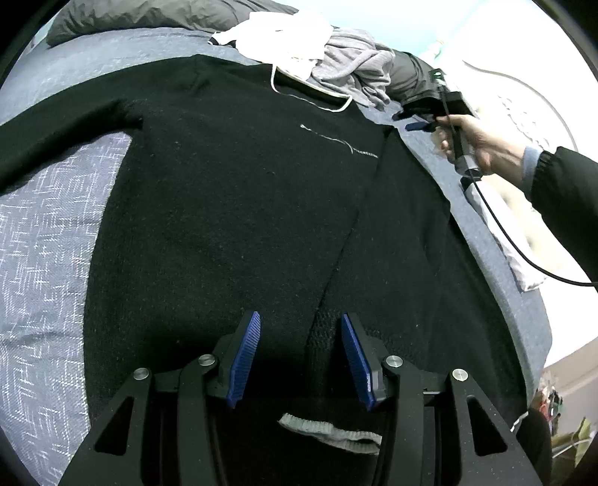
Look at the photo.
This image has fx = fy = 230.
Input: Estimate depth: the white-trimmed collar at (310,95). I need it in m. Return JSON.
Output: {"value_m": 0.338}
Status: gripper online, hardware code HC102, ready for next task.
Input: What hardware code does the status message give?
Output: The hardware code is HC102.
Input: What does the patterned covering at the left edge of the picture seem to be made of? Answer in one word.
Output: Fabric
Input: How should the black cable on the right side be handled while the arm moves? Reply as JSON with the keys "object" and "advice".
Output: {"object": "black cable", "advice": "Leave it slack and avoid pulling or snagging it."}
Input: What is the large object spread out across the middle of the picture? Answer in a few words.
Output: A black sweater
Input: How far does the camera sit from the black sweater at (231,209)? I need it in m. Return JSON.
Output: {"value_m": 0.141}
